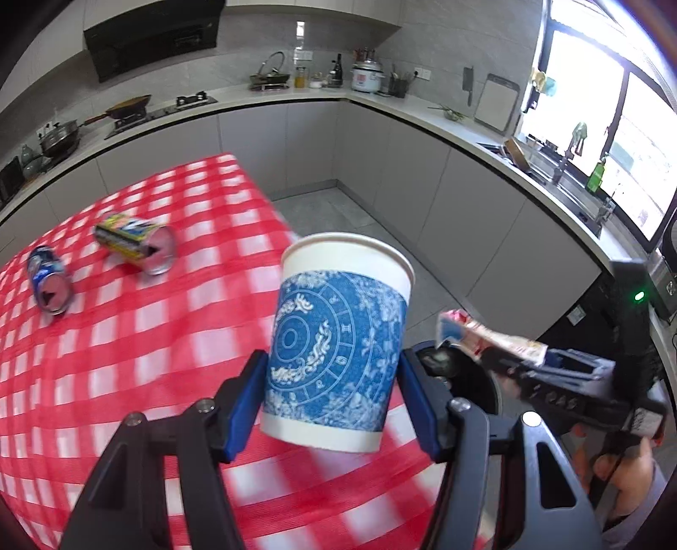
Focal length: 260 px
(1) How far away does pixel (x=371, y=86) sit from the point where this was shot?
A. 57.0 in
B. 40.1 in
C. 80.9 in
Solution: A.
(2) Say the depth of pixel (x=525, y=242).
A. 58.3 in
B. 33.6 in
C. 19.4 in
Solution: B.
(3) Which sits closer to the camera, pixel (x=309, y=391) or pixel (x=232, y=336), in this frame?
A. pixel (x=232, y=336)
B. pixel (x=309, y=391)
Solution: B.
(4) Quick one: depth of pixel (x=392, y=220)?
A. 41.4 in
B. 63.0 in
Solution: B.
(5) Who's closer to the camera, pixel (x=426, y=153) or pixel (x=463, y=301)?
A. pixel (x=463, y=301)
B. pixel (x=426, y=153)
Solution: B.
